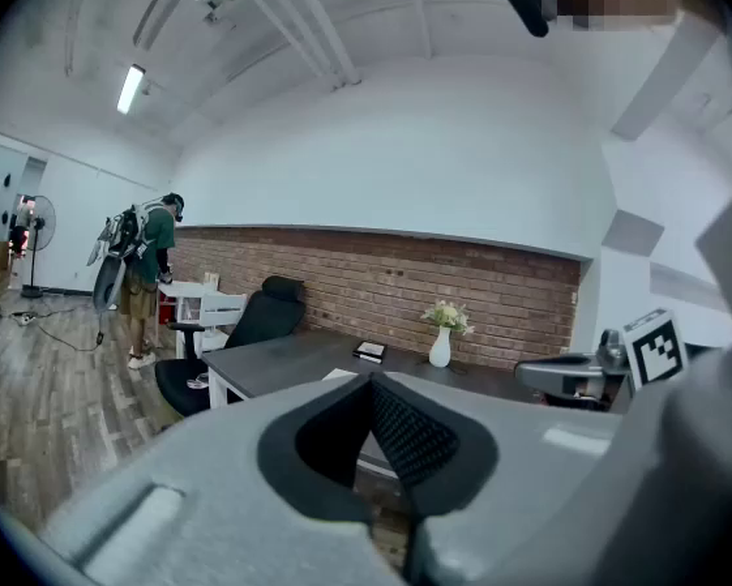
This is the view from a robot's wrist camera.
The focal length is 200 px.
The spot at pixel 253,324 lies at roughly 1231 millimetres from the camera.
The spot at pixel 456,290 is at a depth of 1044 millimetres.
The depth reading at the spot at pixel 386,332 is 1181 millimetres.
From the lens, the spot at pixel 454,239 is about 965 millimetres away.
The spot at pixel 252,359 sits 668 millimetres from the camera.
